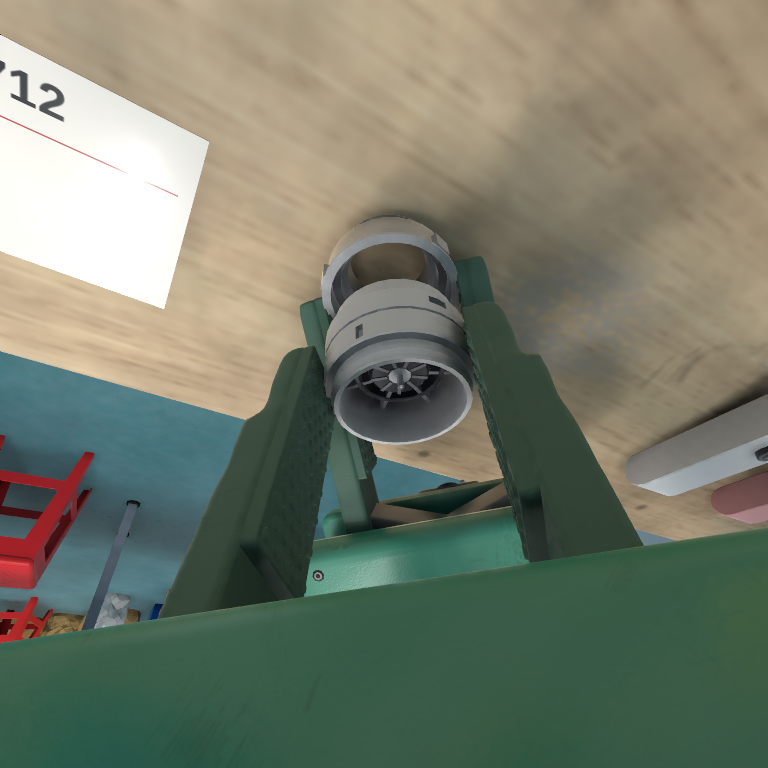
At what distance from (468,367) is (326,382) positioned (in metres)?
0.041

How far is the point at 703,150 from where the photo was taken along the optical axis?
15.3 centimetres

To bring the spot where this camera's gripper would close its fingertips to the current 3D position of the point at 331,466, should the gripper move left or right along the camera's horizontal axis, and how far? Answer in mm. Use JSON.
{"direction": "left", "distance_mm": 24}

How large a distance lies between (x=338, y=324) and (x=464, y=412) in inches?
1.79

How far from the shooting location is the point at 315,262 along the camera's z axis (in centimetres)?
17.8

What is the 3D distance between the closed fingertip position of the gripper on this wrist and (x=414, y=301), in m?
0.023

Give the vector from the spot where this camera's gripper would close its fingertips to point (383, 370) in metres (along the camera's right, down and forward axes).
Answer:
(-0.004, 0.010, -0.011)

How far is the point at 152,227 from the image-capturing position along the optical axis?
164 millimetres

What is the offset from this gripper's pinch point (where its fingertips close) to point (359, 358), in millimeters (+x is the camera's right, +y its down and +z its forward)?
(-10, 7, -27)

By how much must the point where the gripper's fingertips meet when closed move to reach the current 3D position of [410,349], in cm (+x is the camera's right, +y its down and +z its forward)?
(0.3, 0.5, -3.0)

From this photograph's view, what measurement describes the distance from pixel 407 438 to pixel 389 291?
1.86 inches

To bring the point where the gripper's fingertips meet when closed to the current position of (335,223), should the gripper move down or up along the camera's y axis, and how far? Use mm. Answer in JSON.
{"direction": "up", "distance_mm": 46}

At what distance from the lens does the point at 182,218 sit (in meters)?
0.162

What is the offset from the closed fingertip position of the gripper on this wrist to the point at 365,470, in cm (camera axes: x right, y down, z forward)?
(-1.1, 4.7, 2.2)

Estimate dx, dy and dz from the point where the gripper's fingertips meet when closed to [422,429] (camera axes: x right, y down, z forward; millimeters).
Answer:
(9, 29, -1)

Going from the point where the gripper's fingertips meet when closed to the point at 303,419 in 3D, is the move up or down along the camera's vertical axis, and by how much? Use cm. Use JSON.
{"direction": "down", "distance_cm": 2.3}

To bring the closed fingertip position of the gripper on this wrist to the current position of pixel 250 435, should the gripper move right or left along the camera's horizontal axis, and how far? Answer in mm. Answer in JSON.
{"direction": "left", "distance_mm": 34}

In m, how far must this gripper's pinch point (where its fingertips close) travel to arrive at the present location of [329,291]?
0.032

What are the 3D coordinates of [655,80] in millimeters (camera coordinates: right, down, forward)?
(84, -93, 137)

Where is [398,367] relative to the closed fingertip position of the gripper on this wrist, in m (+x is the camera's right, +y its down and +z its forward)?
(0.001, 0.009, -0.011)
